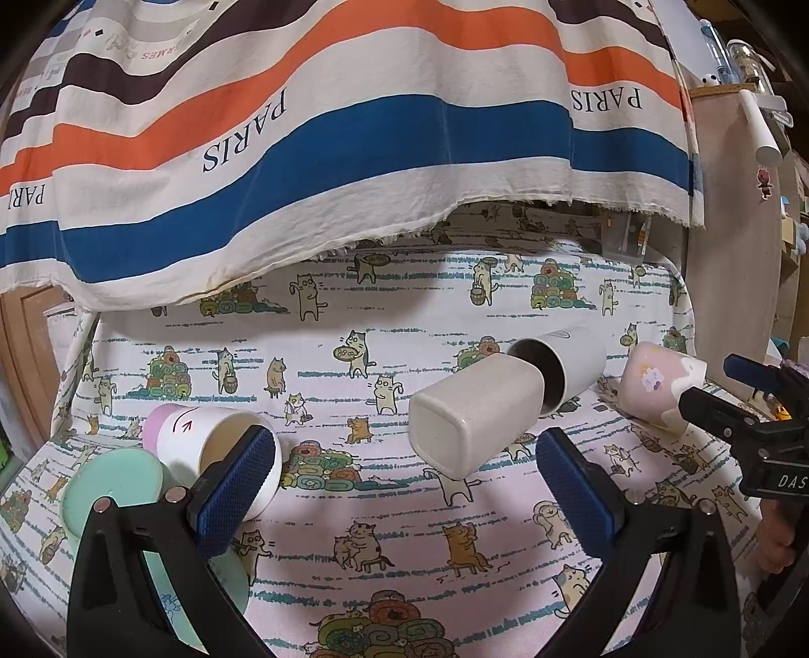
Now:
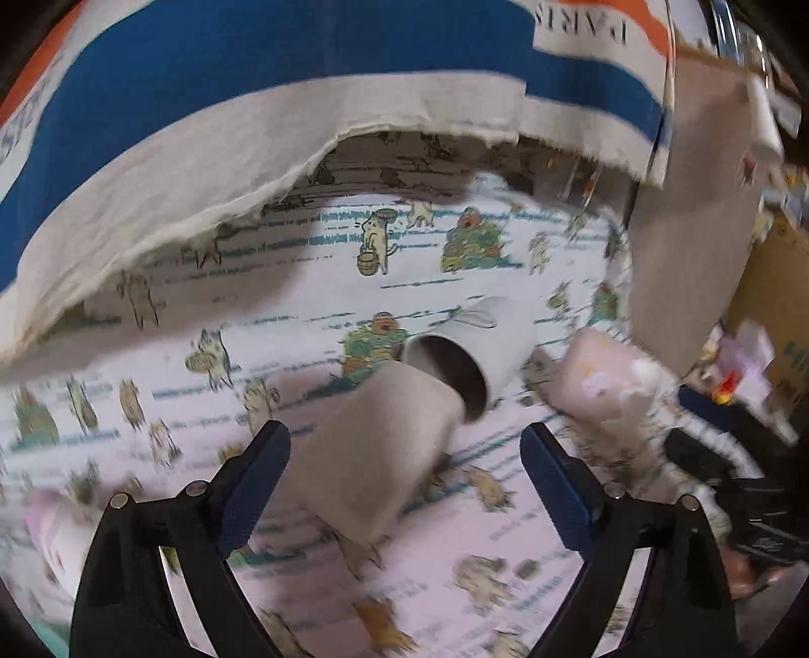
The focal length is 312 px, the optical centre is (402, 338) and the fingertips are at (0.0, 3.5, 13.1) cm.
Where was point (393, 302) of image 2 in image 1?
[495, 330]
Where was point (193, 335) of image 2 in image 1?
[344, 333]
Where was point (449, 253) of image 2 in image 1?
[536, 293]
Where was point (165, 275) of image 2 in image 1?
[332, 284]
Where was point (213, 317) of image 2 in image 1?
[362, 321]
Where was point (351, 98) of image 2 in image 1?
[464, 179]
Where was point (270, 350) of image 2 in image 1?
[401, 353]
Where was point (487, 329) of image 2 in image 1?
[564, 338]
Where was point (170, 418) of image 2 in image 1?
[308, 393]
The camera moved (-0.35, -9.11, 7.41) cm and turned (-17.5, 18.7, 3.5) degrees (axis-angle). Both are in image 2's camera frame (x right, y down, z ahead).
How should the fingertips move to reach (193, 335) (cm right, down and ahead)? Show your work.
Match in image 1: (344, 333)
Lens distortion: noticeable, but triangulation still works here
With the camera's turn undone = (344, 333) rotated by (17.5, -18.7, -3.5) degrees = (216, 234)
Parallax in y = 234 - 335 = -101 px
Pixels from centre = 234 - 338 = -104 px
Depth = (focal length * move down - pixels from centre * move ahead) / parallax = (312 * (-9.11) - (-104) * 7.41) / (-101) = (-2842.32 - (-770.64)) / (-101) = -2071.68 / (-101) = 20.5 cm
Right of the camera ~ -16.5 cm
Down from the camera ~ -0.2 cm
From the fingertips = (right, down, depth) - fingertips = (-16.5, -0.2, 20.5) - (0.0, 3.5, 13.1) = (-16.5, -3.7, 7.4) cm
Between the fingers? no
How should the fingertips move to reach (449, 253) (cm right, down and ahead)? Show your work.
Match in image 1: (536, 293)
Lens distortion: small
With the camera's turn undone = (536, 293) rotated by (17.5, -18.7, -3.5) degrees = (427, 190)
Parallax in y = 190 - 253 = -63 px
Pixels from centre = 190 - 338 = -148 px
Depth = (focal length * move down - pixels from centre * move ahead) / parallax = (312 * (-9.11) - (-148) * 7.41) / (-63) = (-2842.32 - (-1096.68)) / (-63) = -1745.64 / (-63) = 27.7 cm
Right of the camera ~ 4.3 cm
Down from the camera ~ -7.7 cm
From the fingertips = (right, down, depth) - fingertips = (4.3, -7.7, 27.7) - (0.0, 3.5, 13.1) = (4.3, -11.2, 14.6) cm
Between the fingers? no
